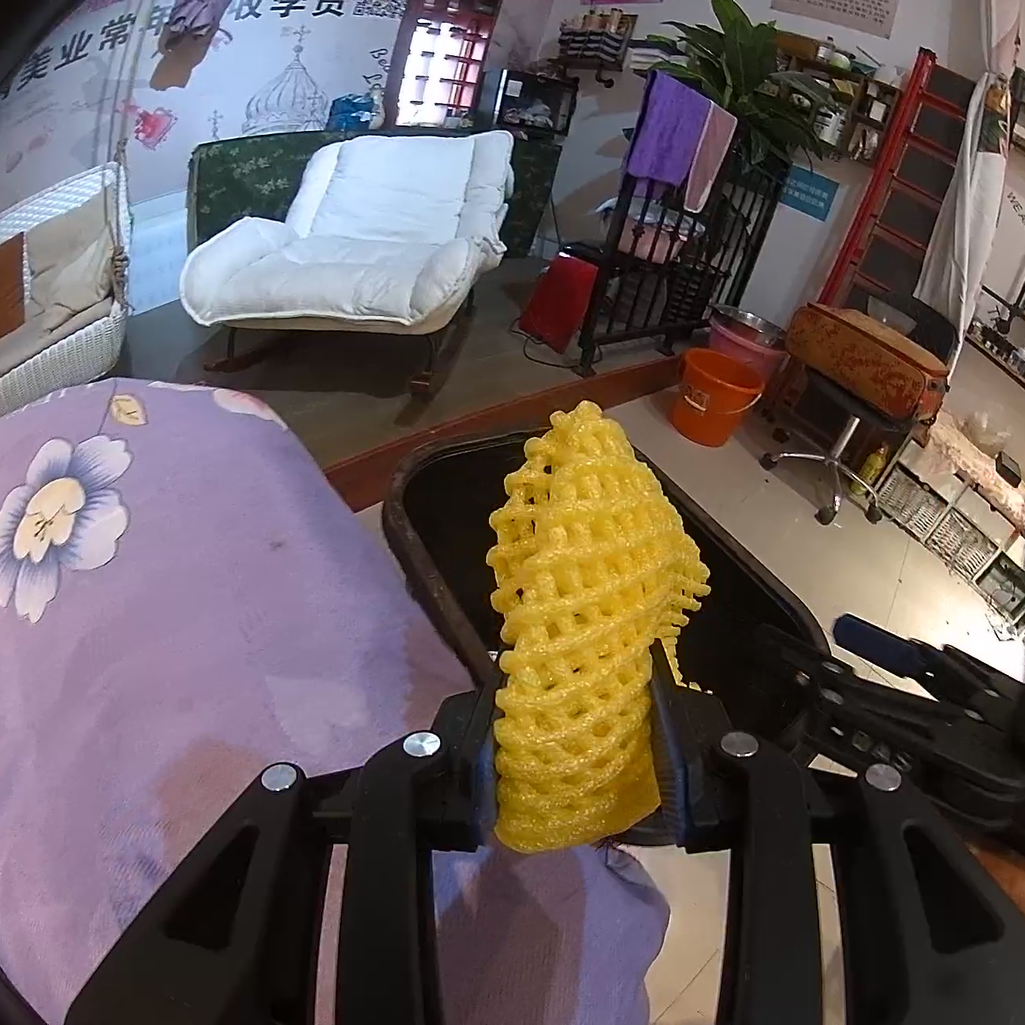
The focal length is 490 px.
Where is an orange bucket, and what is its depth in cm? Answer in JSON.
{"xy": [717, 385], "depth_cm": 147.8}
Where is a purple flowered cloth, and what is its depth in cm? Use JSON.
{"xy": [174, 613], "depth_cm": 15.5}
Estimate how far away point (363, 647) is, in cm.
16.9
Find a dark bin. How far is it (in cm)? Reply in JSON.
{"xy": [445, 493], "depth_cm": 34.9}
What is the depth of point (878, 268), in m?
1.38
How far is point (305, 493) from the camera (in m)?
0.23
